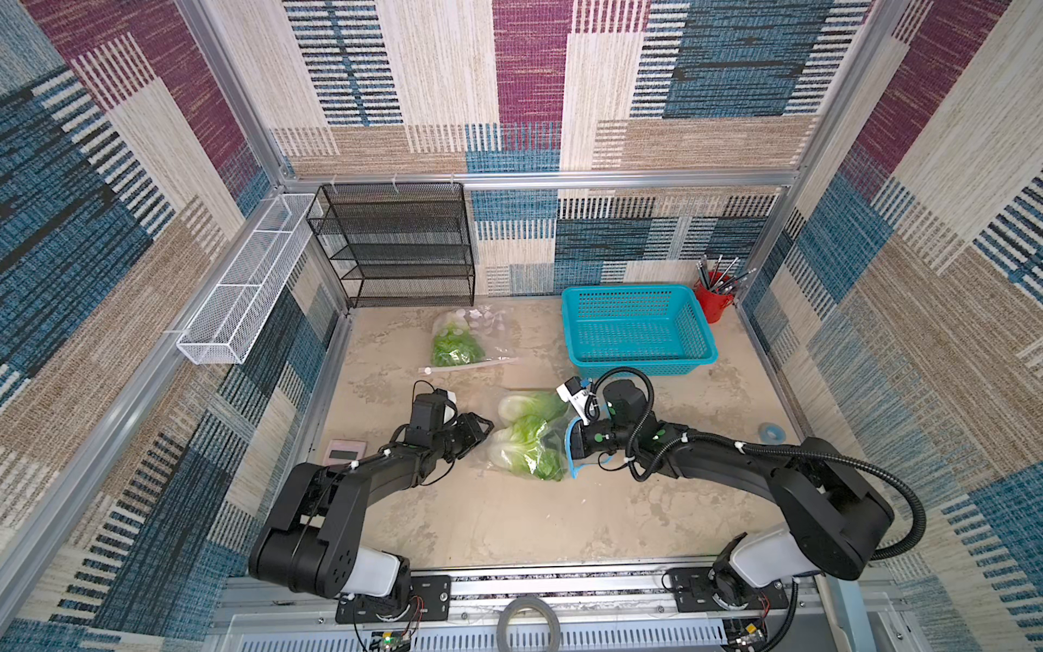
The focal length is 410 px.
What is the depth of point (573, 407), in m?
0.774
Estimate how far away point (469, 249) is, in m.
1.095
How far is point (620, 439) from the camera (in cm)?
72.6
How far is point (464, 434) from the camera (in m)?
0.830
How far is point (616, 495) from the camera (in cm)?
86.2
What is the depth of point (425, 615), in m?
0.729
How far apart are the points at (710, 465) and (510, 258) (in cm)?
77.8
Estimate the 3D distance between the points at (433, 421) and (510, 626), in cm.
38.6
